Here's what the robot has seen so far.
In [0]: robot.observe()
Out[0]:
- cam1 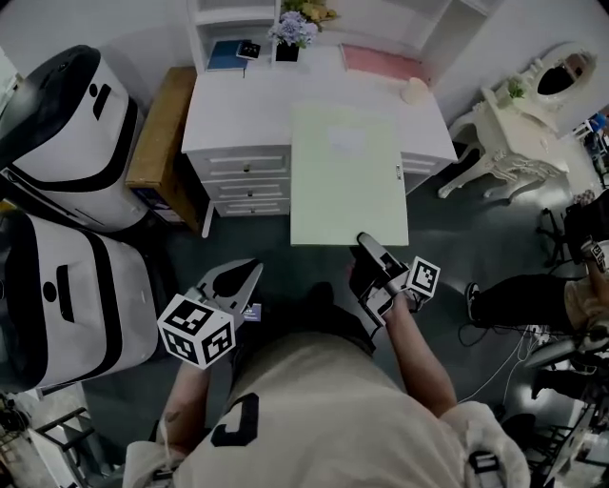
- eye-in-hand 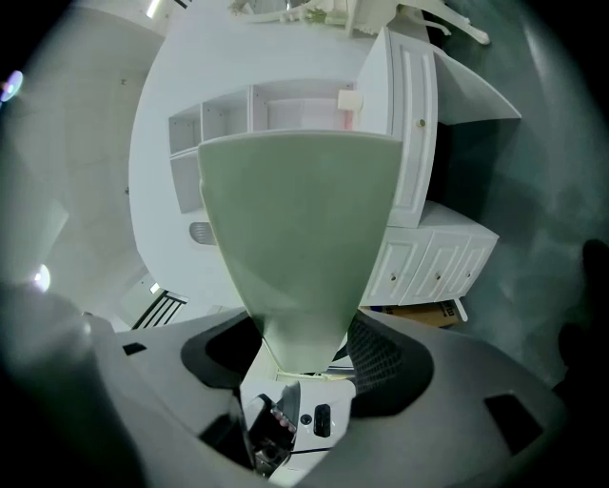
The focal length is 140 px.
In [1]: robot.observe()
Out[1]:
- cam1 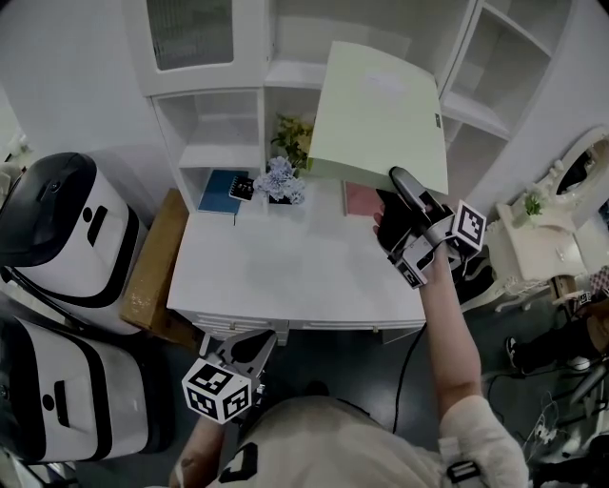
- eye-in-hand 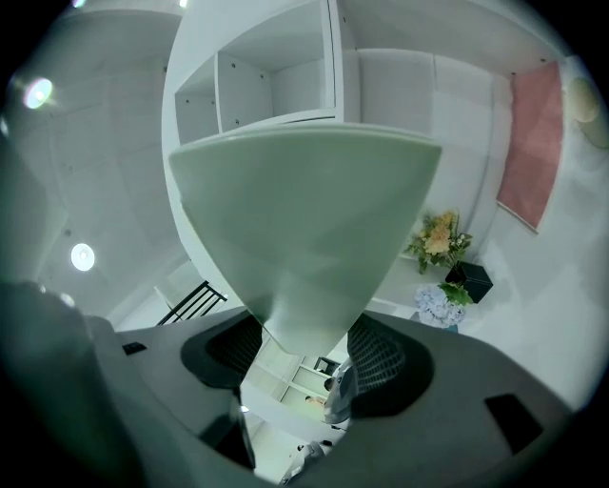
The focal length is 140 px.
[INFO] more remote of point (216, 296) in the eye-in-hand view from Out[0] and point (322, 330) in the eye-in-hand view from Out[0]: Point (216, 296) in the eye-in-hand view from Out[0]
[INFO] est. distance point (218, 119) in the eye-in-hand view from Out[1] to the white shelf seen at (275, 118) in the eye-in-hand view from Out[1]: 19.3 centimetres
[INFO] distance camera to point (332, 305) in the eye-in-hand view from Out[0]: 6.7 centimetres
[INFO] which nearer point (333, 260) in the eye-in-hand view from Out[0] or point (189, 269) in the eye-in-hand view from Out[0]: Point (333, 260) in the eye-in-hand view from Out[0]
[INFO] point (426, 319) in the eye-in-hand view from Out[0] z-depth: 60.8 centimetres
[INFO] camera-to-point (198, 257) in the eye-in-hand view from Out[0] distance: 132.8 centimetres
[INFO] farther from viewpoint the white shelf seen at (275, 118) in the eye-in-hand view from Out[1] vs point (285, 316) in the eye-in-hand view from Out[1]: The white shelf seen at (275, 118) in the eye-in-hand view from Out[1]
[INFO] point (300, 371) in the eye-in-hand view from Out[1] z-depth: 462.2 centimetres
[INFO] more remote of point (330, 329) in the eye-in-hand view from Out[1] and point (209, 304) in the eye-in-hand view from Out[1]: Point (209, 304) in the eye-in-hand view from Out[1]
